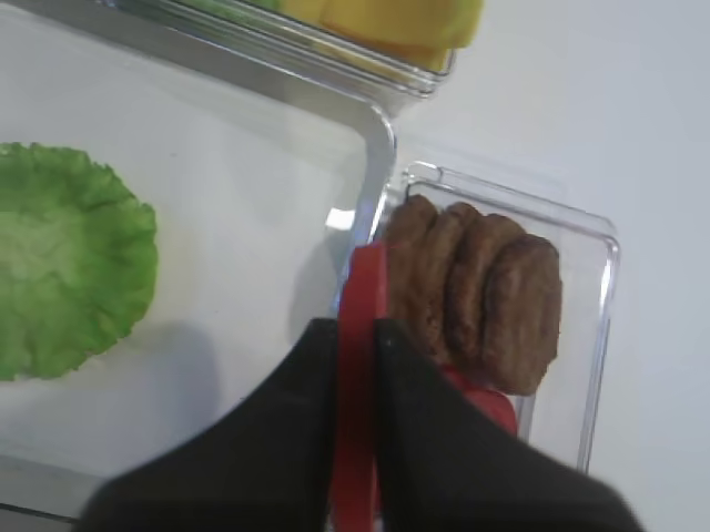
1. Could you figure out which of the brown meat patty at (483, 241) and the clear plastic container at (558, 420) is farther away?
The clear plastic container.
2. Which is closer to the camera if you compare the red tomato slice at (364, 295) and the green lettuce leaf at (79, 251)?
The red tomato slice.
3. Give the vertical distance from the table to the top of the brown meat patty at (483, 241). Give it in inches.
Approx. 2.5 inches.
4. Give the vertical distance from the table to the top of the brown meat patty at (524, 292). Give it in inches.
Approx. 2.6 inches.
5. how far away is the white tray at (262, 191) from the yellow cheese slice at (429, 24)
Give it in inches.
Approx. 5.1 inches.
